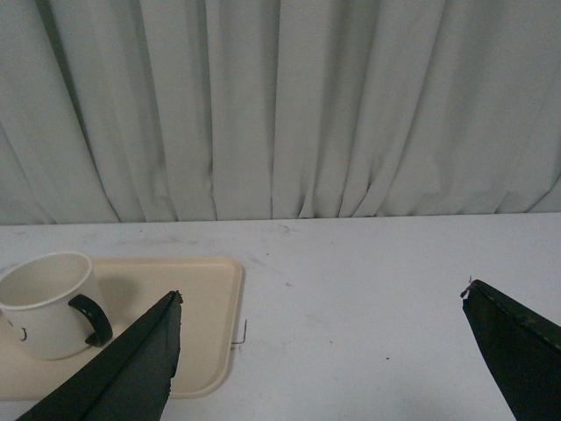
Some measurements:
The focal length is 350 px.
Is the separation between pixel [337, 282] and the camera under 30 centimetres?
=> no
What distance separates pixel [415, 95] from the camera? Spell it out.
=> forty-nine centimetres
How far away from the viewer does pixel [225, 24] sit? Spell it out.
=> forty-four centimetres
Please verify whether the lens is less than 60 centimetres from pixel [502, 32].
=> yes
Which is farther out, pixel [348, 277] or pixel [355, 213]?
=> pixel [355, 213]
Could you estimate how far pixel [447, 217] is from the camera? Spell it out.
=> sixty-four centimetres
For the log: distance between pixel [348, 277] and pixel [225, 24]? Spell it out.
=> thirty-eight centimetres
